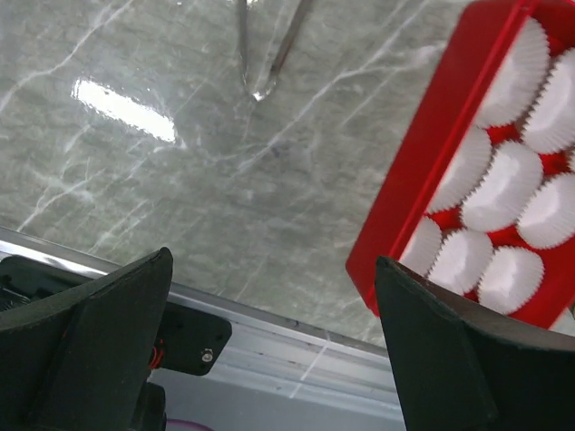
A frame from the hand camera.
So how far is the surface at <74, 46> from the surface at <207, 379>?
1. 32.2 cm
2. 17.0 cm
1. 32.2 cm
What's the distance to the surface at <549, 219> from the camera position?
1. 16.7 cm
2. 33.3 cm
2. 33.3 cm
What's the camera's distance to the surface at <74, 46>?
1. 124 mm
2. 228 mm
2. 228 mm
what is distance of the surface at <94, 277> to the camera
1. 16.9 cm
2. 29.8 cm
2. 29.8 cm
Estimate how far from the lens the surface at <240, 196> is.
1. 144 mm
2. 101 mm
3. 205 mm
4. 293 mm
4. 293 mm
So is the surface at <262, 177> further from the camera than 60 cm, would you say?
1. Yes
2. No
2. No
